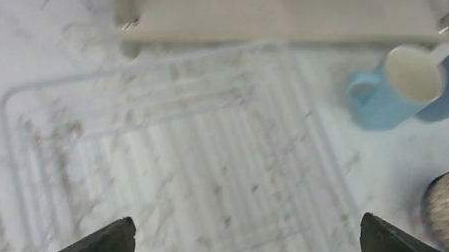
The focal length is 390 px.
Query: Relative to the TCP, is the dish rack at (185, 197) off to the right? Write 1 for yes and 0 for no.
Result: 0
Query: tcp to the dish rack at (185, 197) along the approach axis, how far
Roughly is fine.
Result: approximately 0.21 m
